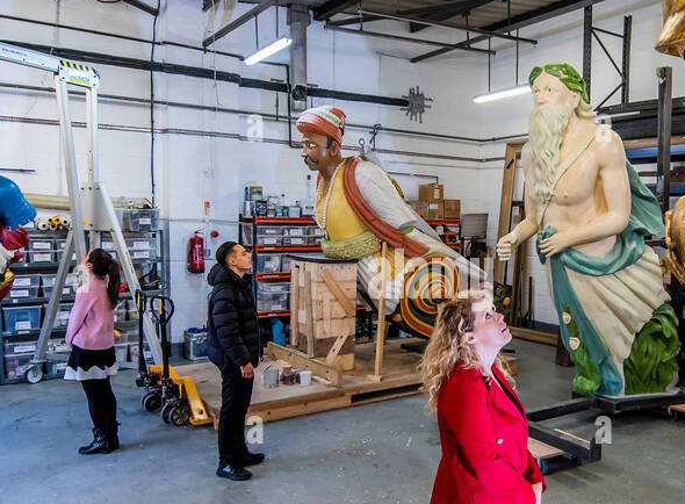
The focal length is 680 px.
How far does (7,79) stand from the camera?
8.14 meters

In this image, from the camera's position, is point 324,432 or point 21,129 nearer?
point 324,432

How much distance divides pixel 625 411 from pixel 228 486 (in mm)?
3009

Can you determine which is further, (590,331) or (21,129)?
(21,129)

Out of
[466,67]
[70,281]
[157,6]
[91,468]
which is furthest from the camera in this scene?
[466,67]

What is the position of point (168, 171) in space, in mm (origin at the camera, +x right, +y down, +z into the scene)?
(-2084, -936, 9002)

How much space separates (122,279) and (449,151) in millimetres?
5709

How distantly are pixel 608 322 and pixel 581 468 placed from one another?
1108 mm

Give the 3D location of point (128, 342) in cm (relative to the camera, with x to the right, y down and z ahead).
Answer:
(-240, 109, 811)

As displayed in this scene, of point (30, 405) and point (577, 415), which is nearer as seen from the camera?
point (577, 415)

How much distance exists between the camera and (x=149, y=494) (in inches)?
160

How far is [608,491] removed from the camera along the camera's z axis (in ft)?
12.2

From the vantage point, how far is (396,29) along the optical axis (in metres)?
10.5

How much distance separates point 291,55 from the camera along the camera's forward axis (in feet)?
32.0

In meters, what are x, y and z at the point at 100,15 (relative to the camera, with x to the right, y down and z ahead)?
(-2.71, -2.65, 8.69)

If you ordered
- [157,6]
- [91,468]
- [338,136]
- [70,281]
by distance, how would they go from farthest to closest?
[157,6] → [70,281] → [338,136] → [91,468]

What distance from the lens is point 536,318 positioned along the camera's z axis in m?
9.94

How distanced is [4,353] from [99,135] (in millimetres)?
2869

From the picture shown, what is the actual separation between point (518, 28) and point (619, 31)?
1790 millimetres

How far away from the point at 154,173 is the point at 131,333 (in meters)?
2.03

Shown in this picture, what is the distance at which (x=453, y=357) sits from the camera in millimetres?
2023

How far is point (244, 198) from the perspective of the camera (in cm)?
941

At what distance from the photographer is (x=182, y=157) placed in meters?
9.09
